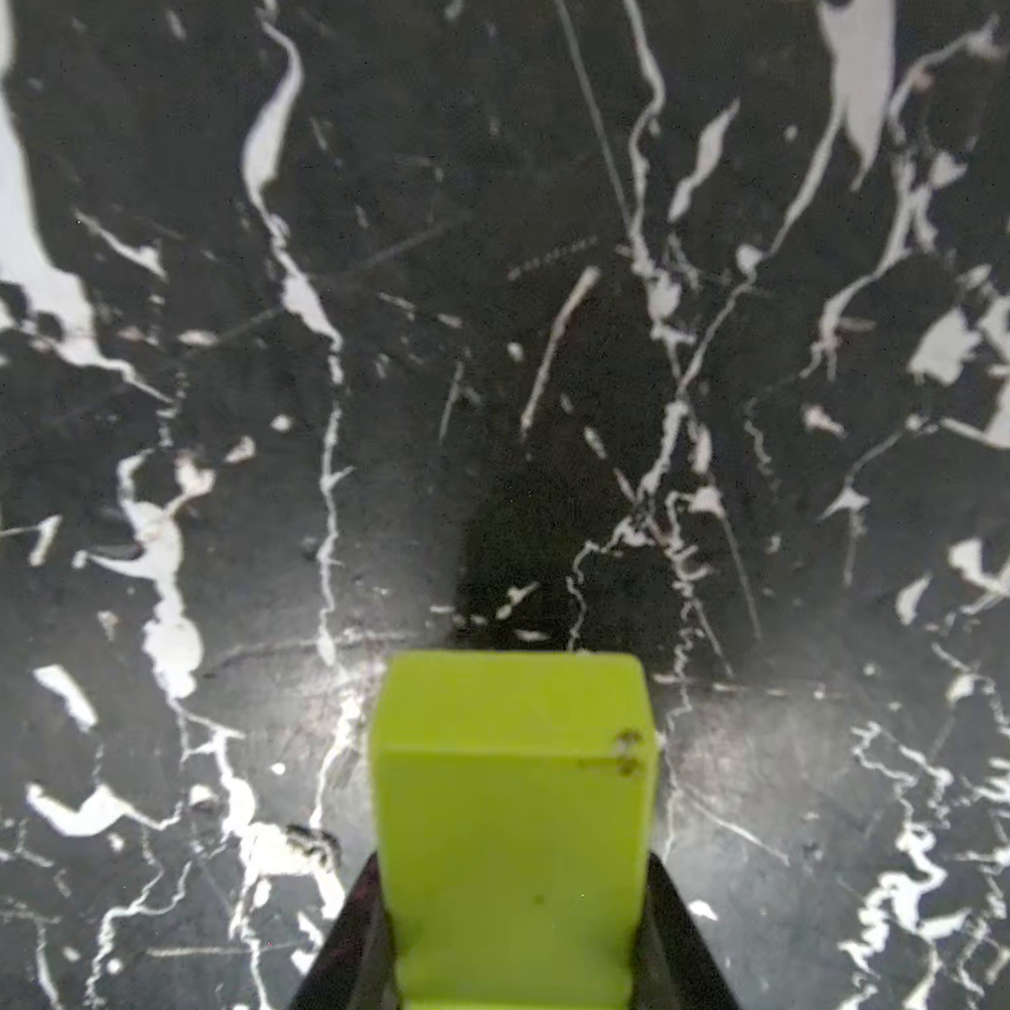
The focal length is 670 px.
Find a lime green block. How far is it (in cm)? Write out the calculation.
Pixel: (515, 741)
Edge pixels: (381, 871), (645, 871)
Size in the image = 645 − 381 = 264 px
True size ≈ 2.7 cm
Depth = focal length × true size / size in the image = 670 × 2.7 / 264 = 6.9 cm
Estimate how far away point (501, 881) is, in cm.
7.0
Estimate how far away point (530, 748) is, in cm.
6.4
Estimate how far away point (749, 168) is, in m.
0.076
